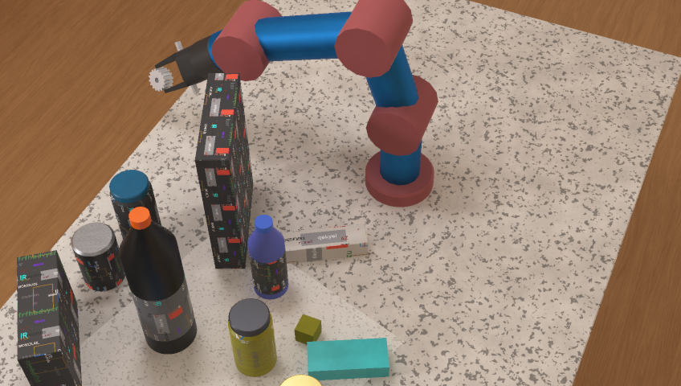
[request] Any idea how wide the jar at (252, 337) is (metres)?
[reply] around 0.07 meters
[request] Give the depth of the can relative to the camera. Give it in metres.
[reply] around 1.58 meters
